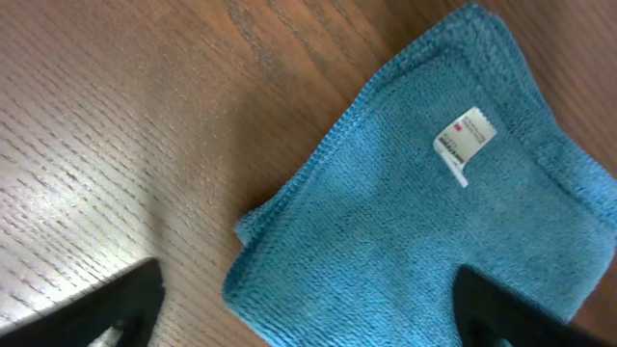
Q1. remaining end effector advance to the tag located at (466, 135)?
A1. approximately 7.6 cm

Q2. From the hand camera, give the tag located at (466, 135)'s vertical offset from the gripper centerline.
A2. 2.4 cm up

Q3. Along the approach axis only, how far from the fingertips to the sky-blue cloth located at (364, 234)?
A3. approximately 4.7 cm

Q4. quick check: the sky-blue cloth located at (364, 234) left or right of the tool tip
A4. right

Q5. Would you say the tag located at (466, 135) is left or right of the gripper?
A5. right

